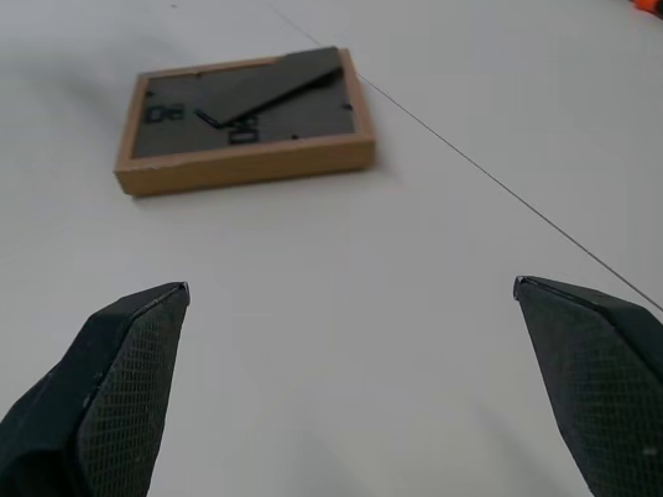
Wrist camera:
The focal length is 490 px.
(1) If I'm looking through this camera, how far away is the spot at column 301, row 142 in m? Answer in JSON.
Solution: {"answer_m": 0.270}
(2) how about the spot at column 290, row 82, is it farther than 0.5 m from the camera
Answer in JSON.
Solution: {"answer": false}
(3) Estimate the distance between the camera and the spot at column 83, row 53. Measure in m. Answer in JSON.
Solution: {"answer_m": 0.401}
(4) Along the viewing direction, how far away is the spot at column 340, row 59 in m? Answer in JSON.
Solution: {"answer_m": 0.338}
(5) How far apart are the spot at column 301, row 142 and the spot at column 83, row 53 in real space, point to point in m? Answer in JSON.
Solution: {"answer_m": 0.257}
(6) Say whether the spot at column 177, row 108 is located less than 0.2 m from the camera that shot this. Answer in JSON.
Solution: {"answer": false}
(7) Give me the range from the camera to the spot at column 303, row 265. Measure in m. Answer in JSON.
Solution: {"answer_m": 0.233}
